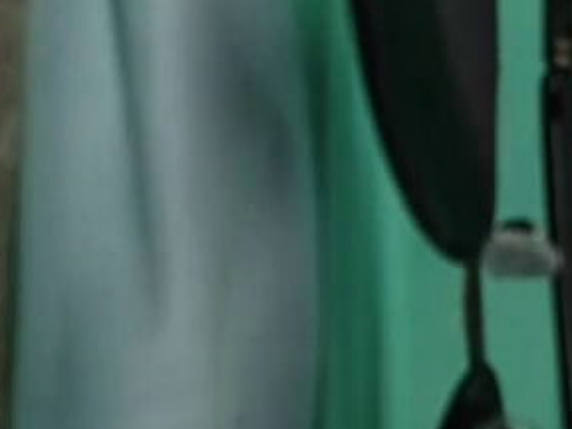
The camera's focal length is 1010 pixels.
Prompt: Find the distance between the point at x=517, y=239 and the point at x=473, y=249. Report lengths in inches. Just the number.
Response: 0.2

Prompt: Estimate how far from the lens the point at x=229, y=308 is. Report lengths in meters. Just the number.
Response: 0.155

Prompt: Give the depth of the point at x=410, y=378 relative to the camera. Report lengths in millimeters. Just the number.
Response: 160

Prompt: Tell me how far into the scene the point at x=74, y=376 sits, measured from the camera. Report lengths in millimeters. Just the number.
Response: 142

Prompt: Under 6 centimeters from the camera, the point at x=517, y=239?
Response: No

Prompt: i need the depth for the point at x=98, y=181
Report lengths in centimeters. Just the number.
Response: 14.3

